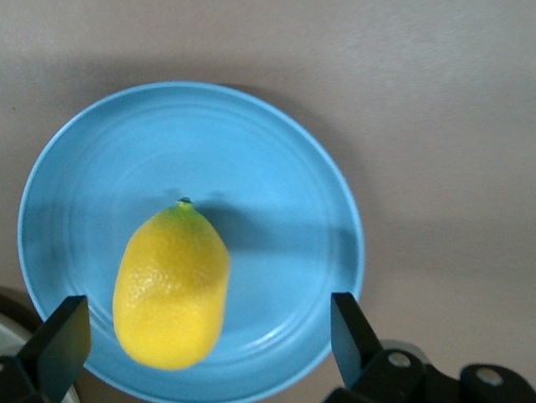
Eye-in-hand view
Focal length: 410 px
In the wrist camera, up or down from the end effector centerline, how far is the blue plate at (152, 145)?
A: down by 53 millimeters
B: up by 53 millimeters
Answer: B: up by 53 millimeters
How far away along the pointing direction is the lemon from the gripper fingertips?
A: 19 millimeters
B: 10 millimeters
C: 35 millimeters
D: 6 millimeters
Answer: C: 35 millimeters
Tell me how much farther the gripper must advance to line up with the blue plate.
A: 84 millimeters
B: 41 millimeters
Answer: A: 84 millimeters
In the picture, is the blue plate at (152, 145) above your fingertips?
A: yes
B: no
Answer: A: yes
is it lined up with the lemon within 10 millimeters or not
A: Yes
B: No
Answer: B: No
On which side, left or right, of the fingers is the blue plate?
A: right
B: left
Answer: B: left
